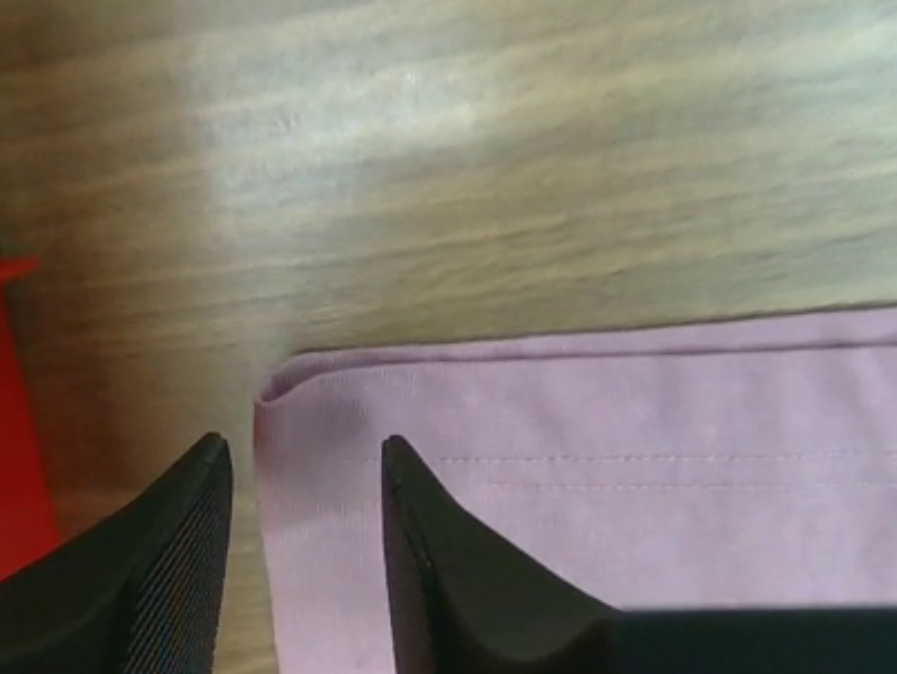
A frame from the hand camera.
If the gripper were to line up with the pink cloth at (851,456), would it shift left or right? right
